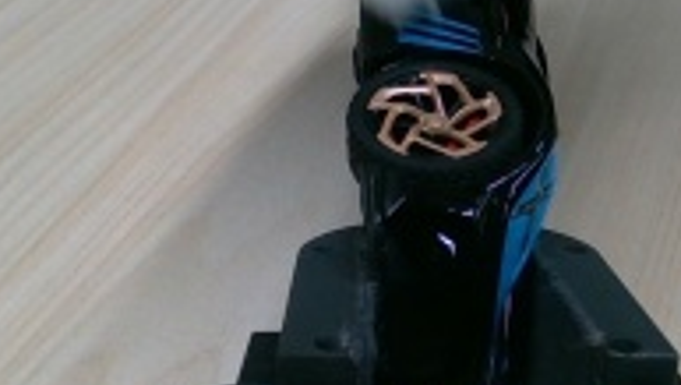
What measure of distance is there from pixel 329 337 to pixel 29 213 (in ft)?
0.43

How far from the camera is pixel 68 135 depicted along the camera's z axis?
0.20 metres

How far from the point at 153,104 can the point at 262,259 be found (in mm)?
64

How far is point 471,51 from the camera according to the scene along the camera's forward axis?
0.283 ft

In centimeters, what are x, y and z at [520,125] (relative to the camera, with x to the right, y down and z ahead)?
(1.9, -0.7, 8.0)

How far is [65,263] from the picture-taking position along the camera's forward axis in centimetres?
17.0

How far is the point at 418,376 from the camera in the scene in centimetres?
8.6

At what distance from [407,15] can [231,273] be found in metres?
0.09

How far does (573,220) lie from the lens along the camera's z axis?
166 mm

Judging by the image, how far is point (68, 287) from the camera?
165mm

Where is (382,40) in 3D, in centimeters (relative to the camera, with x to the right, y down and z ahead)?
(0.5, -1.7, 9.0)

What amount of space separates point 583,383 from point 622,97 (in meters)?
0.14

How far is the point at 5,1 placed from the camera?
0.25 meters

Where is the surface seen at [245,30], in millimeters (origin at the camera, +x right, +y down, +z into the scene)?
(-27, -47, 226)

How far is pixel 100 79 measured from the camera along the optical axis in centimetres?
21.6

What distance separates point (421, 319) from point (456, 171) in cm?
1.8

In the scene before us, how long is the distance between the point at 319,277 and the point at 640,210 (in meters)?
0.10

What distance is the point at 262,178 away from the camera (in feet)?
0.60

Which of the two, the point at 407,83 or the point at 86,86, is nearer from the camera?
the point at 407,83
